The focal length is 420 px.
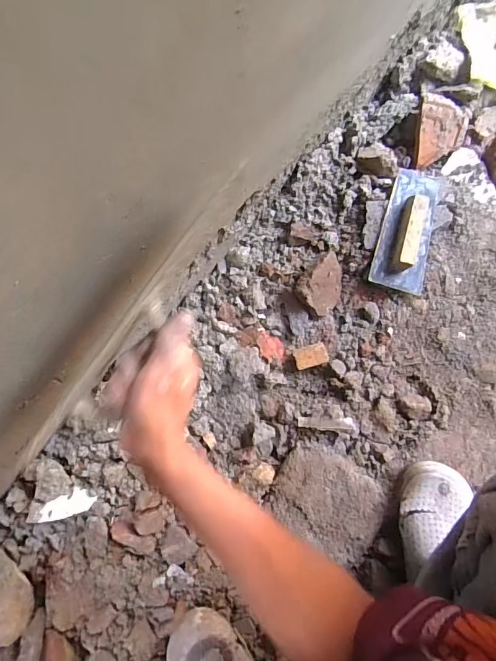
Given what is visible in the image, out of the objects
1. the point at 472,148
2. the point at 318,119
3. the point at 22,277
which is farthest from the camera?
the point at 472,148

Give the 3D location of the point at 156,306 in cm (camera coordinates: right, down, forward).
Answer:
(-8.0, -2.1, 37.0)

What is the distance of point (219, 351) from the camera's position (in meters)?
0.62

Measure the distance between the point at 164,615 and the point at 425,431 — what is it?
1.470 ft

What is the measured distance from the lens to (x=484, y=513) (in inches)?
10.40

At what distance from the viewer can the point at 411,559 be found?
1.754 feet

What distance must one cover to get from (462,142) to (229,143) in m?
0.50

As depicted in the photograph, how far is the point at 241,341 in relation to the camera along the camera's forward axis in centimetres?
63.1

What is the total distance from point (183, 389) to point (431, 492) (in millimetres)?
371

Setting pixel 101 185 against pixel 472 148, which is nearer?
pixel 101 185

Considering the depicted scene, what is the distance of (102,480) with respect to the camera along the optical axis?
0.61 m

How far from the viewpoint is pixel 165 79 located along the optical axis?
0.28 m

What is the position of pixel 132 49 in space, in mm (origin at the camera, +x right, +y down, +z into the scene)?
(-67, -163, 245)

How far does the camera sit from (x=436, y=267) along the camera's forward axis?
0.65 meters

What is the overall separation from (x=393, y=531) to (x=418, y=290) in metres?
0.34

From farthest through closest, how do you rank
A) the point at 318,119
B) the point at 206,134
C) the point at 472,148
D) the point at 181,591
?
1. the point at 472,148
2. the point at 181,591
3. the point at 318,119
4. the point at 206,134

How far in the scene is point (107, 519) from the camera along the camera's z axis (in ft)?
1.99

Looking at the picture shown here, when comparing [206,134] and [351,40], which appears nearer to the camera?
[206,134]

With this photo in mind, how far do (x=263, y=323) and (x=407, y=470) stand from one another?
28.2 cm

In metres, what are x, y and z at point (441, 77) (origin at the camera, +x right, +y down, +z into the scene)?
(0.316, -0.413, 0.691)

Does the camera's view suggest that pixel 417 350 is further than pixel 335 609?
Yes

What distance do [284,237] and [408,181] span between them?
8.05 inches

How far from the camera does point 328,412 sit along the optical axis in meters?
0.59
